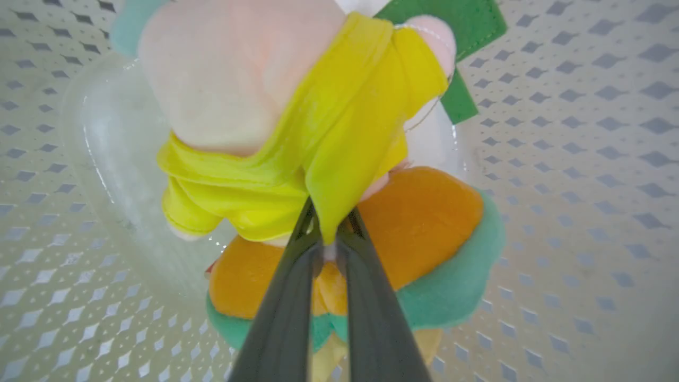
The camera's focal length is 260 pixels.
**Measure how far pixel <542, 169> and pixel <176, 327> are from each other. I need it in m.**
roughly 0.24 m

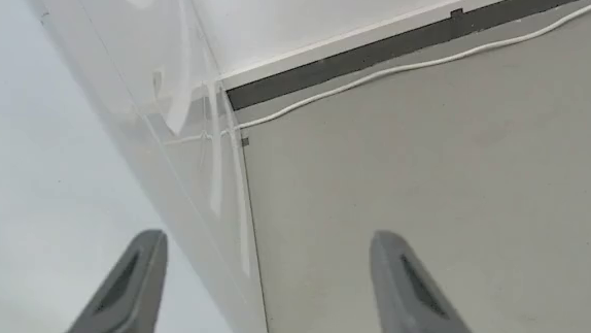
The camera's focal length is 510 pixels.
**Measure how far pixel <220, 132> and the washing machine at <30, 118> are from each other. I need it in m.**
roughly 0.40 m

